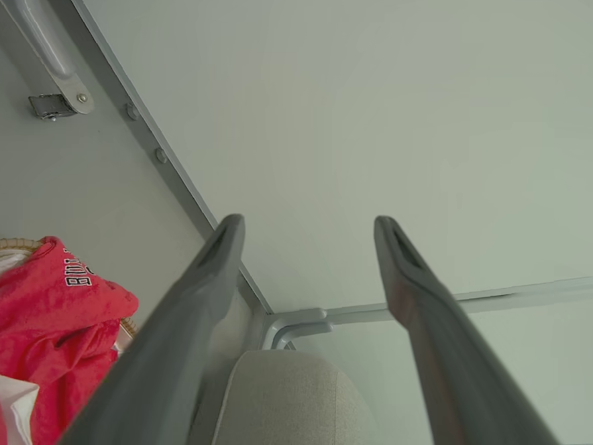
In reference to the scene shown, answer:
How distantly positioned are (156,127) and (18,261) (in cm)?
40.2

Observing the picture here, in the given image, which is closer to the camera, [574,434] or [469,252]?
[469,252]

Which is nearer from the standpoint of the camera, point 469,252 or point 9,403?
point 9,403

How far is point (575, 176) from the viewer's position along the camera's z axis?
0.575 meters

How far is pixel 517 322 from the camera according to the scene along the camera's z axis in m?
0.868

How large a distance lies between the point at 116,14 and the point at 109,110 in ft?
0.620

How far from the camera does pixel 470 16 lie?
0.451 metres

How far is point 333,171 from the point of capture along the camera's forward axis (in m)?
0.665

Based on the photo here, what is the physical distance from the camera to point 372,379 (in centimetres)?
117.6

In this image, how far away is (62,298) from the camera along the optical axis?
356 mm

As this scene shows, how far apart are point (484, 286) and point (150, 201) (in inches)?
32.90

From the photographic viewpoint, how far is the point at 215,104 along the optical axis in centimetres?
60.8

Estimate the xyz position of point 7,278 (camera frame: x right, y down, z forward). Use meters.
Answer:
(-0.297, 0.058, 0.326)

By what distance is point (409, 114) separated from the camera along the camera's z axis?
56.5 cm

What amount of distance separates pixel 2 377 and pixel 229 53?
52.9 centimetres

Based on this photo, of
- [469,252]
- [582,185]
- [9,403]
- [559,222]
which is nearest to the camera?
[9,403]

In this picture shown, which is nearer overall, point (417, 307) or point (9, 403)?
point (417, 307)

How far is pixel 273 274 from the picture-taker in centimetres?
89.2

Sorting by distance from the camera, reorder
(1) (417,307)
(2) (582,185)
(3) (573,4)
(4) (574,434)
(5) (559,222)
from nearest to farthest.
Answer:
(1) (417,307) → (3) (573,4) → (2) (582,185) → (5) (559,222) → (4) (574,434)

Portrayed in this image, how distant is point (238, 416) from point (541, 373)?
38.33 inches

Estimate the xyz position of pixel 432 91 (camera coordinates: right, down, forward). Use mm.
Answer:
(233, -225, 532)

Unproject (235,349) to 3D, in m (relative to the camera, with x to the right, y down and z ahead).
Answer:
(-0.168, 0.355, 0.918)

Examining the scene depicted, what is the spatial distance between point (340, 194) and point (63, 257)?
19.88 inches
